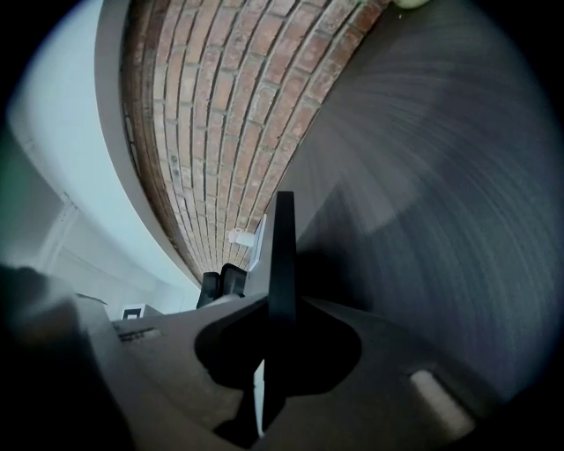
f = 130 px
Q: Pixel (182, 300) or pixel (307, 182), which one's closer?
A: pixel (307, 182)
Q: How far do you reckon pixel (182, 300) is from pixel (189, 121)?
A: approximately 482.5 centimeters
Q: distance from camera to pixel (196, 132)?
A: approximately 34.7 centimeters
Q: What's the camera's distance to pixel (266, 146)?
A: approximately 39.2 centimeters
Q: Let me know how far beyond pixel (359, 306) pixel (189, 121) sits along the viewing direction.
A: approximately 23.8 centimeters
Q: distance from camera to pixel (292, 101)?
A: approximately 28.0 centimeters
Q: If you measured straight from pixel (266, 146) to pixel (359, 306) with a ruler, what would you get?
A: approximately 45.6 centimeters
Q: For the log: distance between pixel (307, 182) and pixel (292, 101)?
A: approximately 25.7 centimeters
